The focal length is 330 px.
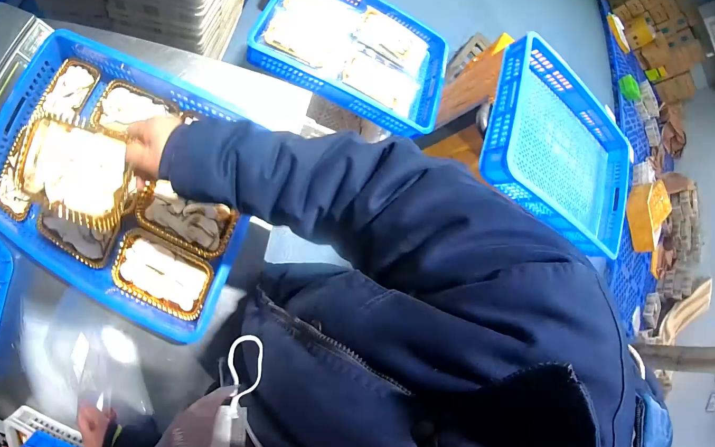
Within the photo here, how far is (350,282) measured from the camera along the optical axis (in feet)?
0.823

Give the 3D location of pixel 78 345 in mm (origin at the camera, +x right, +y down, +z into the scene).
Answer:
(-449, 222, 361)

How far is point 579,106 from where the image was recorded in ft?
2.564

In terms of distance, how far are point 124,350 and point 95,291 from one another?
128mm

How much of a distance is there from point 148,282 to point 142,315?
0.073 metres

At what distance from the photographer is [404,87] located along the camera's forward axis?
37.15 inches

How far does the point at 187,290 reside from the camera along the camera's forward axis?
0.537 meters

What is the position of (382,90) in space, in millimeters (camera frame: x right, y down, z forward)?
(80, -395, 911)

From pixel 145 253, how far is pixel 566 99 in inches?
44.67

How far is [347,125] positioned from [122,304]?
0.893 metres

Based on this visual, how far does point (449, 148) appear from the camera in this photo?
3.366 ft

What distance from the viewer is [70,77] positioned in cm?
42.8

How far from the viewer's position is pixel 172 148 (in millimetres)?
297

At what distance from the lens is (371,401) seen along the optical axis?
16.3 cm

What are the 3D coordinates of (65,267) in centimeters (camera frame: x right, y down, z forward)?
(-53.6, 10.1, 41.8)

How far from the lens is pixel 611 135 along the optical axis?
787mm
